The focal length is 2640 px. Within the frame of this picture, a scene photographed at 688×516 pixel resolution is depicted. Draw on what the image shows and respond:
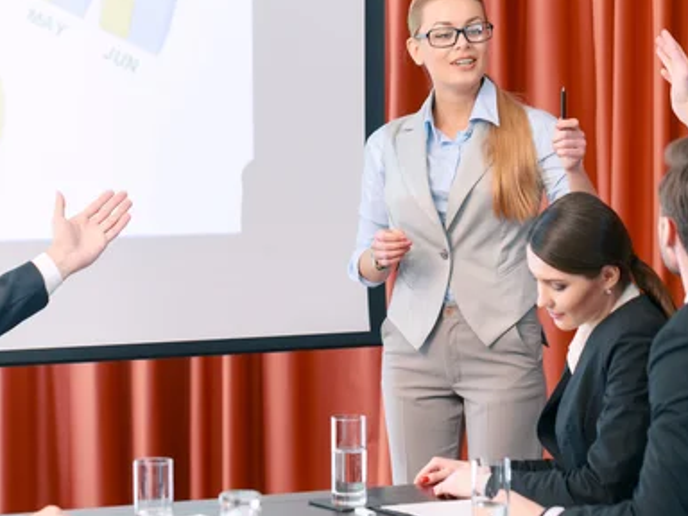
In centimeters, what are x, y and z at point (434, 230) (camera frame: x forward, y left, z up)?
(577, -20, 6)

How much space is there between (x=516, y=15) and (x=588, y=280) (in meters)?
3.61

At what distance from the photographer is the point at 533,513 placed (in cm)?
373

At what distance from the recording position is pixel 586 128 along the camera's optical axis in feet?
24.7

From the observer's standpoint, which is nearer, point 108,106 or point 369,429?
point 108,106

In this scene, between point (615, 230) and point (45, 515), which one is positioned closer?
point (45, 515)

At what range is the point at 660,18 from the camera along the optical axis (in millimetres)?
7051

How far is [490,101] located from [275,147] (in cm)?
78

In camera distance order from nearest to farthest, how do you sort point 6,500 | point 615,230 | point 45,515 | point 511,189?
point 45,515
point 615,230
point 511,189
point 6,500

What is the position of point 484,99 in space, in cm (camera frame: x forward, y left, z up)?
(580, -31, 35)

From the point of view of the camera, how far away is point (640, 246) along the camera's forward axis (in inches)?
285

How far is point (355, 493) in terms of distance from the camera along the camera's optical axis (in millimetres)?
4253

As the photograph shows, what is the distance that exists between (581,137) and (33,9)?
1319 millimetres

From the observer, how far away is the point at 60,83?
600 centimetres

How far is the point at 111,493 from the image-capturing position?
755 centimetres

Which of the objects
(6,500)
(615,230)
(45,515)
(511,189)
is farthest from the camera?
(6,500)

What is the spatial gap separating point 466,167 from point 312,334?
2.91ft

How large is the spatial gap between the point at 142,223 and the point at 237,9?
22.9 inches

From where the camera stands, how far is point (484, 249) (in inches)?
226

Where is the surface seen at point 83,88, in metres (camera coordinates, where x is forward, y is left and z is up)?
(6.04, 0.60, 0.39)

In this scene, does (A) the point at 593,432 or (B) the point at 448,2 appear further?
(B) the point at 448,2

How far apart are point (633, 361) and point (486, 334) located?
163 cm

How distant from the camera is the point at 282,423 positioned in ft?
25.7
